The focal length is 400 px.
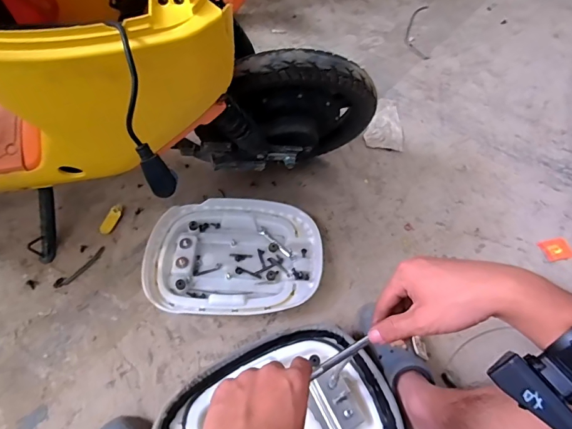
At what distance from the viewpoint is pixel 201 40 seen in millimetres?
425

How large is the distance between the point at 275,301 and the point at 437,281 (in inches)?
18.49

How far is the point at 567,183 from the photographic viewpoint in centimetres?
98.5

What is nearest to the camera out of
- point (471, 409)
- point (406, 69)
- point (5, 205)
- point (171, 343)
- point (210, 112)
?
point (471, 409)

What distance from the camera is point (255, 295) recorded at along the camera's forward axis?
0.791m

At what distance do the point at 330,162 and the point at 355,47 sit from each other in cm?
53.0

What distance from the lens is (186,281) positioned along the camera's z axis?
79.9 centimetres

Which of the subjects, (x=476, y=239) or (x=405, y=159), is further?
(x=405, y=159)

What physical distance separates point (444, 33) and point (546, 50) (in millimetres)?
339

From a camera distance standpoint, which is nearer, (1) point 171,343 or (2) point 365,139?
(1) point 171,343

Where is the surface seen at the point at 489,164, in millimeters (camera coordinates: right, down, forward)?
(519, -127, 1011)

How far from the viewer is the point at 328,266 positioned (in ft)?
2.765

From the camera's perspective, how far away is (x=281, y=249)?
33.65 inches

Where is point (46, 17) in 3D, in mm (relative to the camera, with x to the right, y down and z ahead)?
(-379, -313, 626)

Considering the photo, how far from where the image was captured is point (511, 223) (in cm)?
91.3

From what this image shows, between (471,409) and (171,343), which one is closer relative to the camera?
(471,409)

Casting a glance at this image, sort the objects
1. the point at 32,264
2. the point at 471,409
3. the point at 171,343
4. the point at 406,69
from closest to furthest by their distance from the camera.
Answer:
1. the point at 471,409
2. the point at 171,343
3. the point at 32,264
4. the point at 406,69

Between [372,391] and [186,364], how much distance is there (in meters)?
0.336

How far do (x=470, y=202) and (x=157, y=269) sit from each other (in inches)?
28.76

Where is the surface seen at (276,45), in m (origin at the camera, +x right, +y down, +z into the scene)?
(-0.029, -0.546, 1.279)

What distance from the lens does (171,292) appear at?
2.600 feet

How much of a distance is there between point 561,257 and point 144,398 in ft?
2.943

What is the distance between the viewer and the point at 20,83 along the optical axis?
45.9 cm
